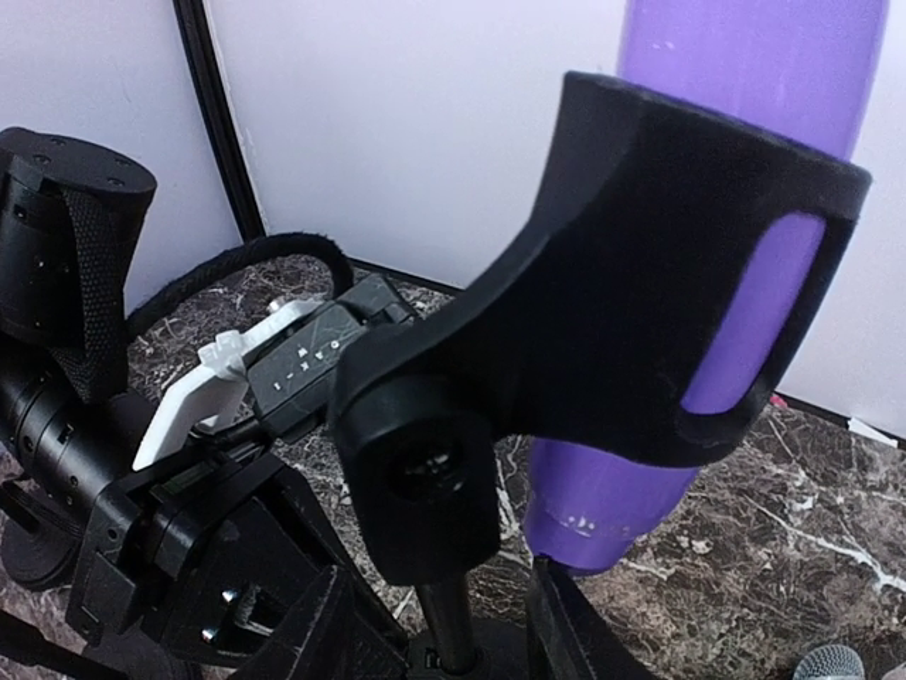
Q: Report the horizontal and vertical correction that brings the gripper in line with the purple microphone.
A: 0.032 m to the right and 0.097 m up to line up with the purple microphone.
